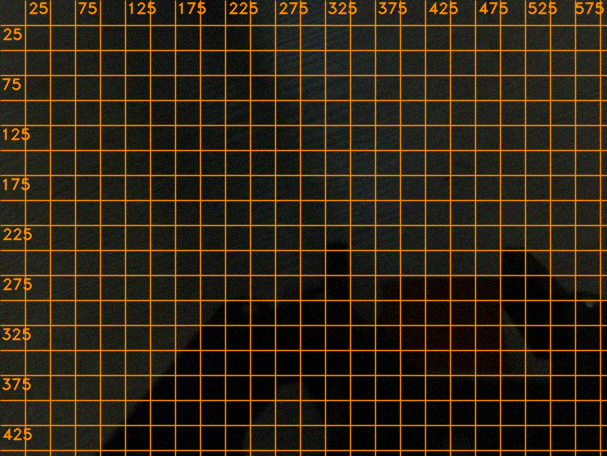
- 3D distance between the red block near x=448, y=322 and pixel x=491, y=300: 1.7 centimetres.
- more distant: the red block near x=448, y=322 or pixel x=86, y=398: Pixel x=86, y=398.
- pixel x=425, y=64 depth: 26.5 centimetres.
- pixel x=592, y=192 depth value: 23.5 centimetres.
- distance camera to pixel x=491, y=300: 16.1 centimetres.
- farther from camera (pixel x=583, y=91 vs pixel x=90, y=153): Pixel x=90, y=153.
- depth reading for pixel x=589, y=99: 24.5 centimetres.
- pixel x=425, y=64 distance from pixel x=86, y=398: 26.5 centimetres.
